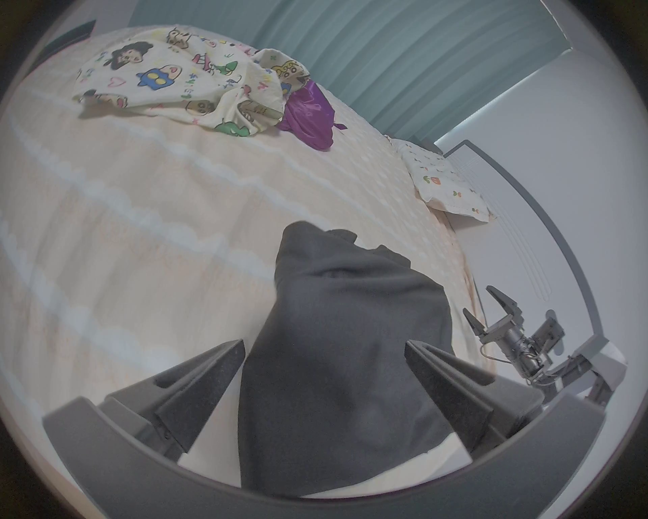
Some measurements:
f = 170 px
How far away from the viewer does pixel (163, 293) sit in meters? about 0.080 m
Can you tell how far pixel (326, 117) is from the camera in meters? about 0.257 m
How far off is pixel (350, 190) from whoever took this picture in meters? about 0.268 m
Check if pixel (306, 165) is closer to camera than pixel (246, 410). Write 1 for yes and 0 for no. 0
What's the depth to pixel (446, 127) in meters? about 1.063 m
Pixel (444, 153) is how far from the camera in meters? about 1.016 m
